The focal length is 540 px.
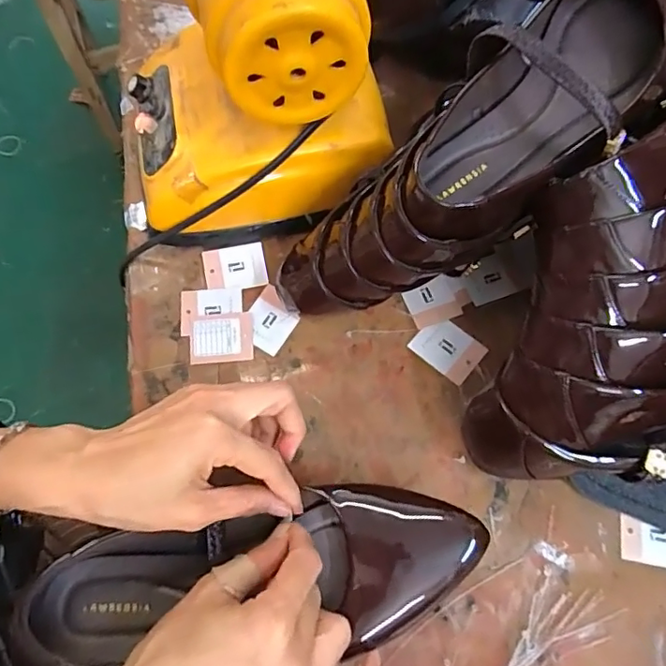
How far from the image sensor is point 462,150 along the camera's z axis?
1.076 feet

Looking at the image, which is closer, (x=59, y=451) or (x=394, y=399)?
(x=59, y=451)

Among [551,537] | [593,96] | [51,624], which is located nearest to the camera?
[593,96]

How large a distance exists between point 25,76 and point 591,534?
5.765 feet

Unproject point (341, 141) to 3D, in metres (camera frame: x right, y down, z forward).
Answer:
(0.006, -0.144, 0.397)

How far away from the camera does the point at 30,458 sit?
0.947 feet

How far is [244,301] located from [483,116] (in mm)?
225

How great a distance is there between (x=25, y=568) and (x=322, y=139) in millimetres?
332

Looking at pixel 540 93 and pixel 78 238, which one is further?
pixel 78 238

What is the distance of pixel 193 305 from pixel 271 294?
2.49 inches

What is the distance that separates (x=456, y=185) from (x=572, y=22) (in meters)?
0.128

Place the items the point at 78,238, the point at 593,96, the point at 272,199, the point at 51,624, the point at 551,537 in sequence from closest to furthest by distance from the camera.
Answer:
the point at 593,96, the point at 51,624, the point at 551,537, the point at 272,199, the point at 78,238

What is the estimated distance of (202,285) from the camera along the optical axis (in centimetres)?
44.2

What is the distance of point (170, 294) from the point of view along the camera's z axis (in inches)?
17.30

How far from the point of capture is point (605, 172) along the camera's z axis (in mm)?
288

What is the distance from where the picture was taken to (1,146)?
4.446 feet

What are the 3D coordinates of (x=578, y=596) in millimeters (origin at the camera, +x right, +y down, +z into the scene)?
(160, 171, 358)

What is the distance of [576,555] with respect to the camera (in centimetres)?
36.8

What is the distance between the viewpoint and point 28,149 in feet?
4.443

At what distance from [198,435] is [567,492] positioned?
0.861ft

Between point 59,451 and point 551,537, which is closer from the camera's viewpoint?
point 59,451

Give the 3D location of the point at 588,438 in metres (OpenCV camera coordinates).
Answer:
(0.157, 0.065, 0.332)

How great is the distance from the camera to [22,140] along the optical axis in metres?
1.364
